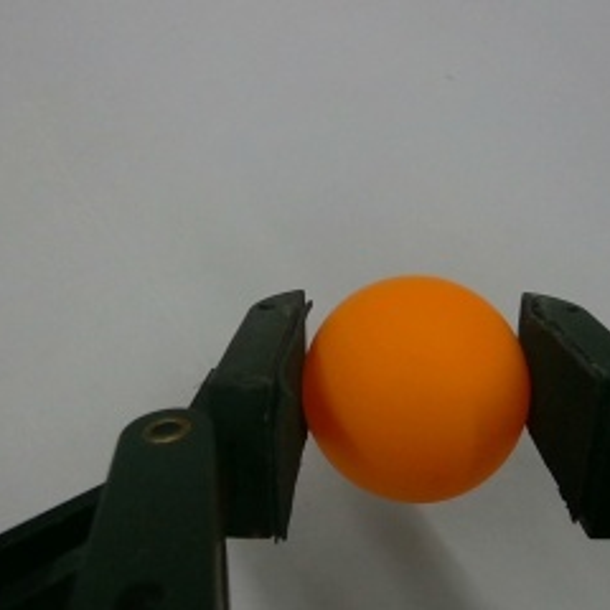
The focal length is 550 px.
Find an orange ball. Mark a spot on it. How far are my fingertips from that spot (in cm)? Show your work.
Where the fingertips would meet: pixel (411, 336), depth ≈ 11.2 cm
Orange ball: pixel (415, 392), depth ≈ 7.9 cm
Forward = object depth - fingertip depth = 7.9 - 11.2 = -3.3 cm
Right of the fingertips ≈ -0.2 cm
Down from the fingertips ≈ 0.6 cm
Distance = √(forward² + right² + down²) = √((-3.3)² + (-0.2)² + 0.6²) = 3.4 cm
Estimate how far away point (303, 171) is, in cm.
18.8
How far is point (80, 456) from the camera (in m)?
0.14
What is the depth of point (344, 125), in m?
0.20
